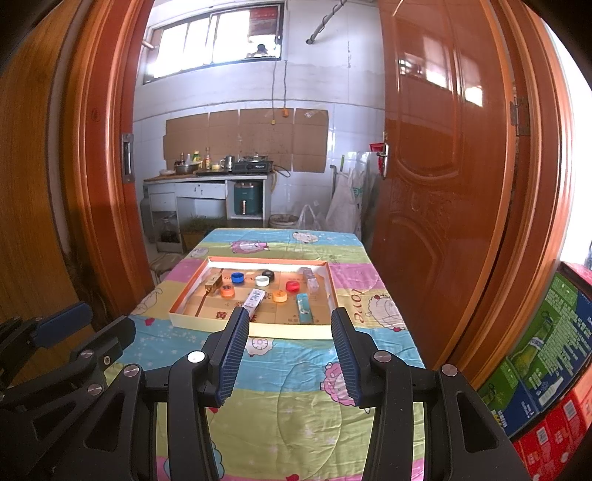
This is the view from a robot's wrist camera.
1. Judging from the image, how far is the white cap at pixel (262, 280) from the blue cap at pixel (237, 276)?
about 6.0 centimeters
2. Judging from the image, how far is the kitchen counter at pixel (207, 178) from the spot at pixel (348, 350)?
about 192.0 centimeters
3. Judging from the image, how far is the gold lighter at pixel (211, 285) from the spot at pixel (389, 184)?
about 96.1 centimeters
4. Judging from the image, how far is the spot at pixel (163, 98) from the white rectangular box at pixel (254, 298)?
about 275.6 centimeters
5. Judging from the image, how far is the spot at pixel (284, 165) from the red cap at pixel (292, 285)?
about 194.4 centimeters
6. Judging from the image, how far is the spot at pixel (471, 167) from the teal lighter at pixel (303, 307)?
about 57.0 centimeters
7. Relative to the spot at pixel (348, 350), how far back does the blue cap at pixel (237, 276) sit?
about 42.3 centimeters
